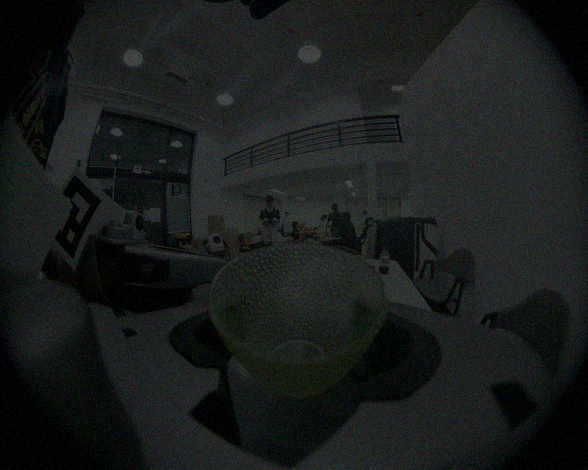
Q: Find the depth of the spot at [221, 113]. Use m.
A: Somewhere near 3.78 m.
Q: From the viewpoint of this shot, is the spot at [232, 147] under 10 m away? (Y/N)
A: Y
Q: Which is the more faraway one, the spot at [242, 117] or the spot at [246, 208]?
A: It would be the spot at [246, 208].
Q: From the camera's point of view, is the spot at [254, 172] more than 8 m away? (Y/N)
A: N
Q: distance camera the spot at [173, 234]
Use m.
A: About 4.01 m.
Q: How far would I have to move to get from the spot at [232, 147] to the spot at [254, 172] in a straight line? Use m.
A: approx 2.06 m
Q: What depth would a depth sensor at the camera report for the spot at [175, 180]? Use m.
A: Looks like 3.89 m.
